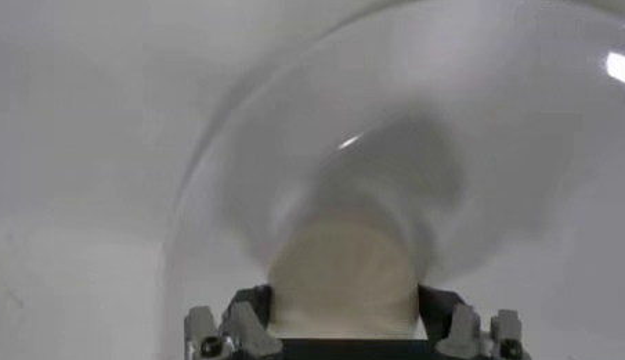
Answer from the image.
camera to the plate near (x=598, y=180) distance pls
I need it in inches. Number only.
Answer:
8.9
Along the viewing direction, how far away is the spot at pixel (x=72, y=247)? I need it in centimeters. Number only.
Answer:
25.9
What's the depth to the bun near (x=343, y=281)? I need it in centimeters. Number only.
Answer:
23.0
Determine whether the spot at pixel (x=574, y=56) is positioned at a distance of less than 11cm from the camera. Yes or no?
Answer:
No
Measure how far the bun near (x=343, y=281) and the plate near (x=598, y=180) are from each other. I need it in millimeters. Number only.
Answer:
138
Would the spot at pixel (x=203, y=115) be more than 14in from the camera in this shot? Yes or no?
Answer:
No
